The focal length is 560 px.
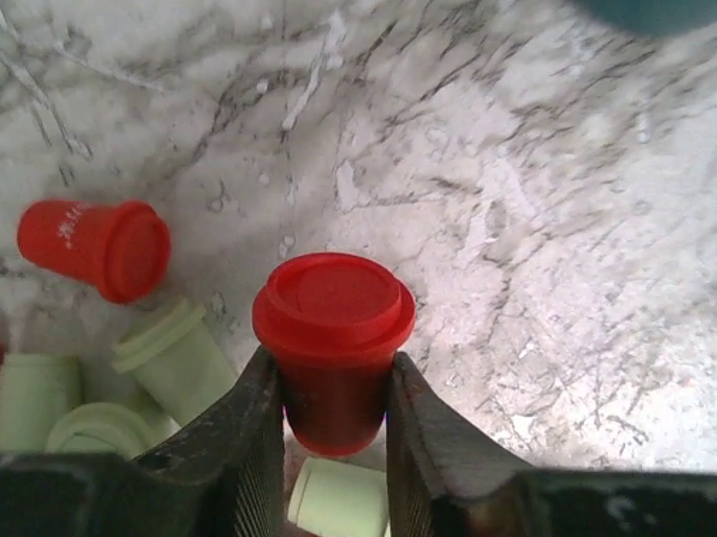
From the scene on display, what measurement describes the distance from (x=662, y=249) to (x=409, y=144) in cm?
10.6

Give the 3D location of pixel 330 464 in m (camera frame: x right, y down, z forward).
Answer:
(-0.010, 0.072, 0.201)

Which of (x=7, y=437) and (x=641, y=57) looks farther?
(x=641, y=57)

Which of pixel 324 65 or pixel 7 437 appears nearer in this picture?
pixel 7 437

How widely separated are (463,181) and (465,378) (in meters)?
0.076

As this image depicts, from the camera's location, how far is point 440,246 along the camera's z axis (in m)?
0.213

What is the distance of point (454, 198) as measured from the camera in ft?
0.698

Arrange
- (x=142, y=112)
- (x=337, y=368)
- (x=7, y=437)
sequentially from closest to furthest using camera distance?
(x=337, y=368) < (x=7, y=437) < (x=142, y=112)

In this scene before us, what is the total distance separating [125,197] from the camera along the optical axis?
209mm

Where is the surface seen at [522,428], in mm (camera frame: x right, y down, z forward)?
(65, 63, 216)

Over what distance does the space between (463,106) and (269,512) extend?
16.8 centimetres

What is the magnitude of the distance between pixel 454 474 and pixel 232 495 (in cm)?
2.7

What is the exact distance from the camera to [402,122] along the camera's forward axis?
0.693 feet

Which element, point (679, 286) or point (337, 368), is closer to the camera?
point (337, 368)

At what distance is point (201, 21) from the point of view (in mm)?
208

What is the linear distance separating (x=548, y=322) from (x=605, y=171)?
62 millimetres

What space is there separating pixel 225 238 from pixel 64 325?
71 millimetres

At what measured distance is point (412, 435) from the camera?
8.7 cm

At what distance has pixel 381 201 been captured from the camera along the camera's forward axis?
0.212m

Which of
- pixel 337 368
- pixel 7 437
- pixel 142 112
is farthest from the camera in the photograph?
pixel 142 112

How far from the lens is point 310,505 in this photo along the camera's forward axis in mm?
190

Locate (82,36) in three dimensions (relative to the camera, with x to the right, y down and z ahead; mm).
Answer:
(-103, -87, 207)

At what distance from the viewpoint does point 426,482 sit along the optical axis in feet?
0.210
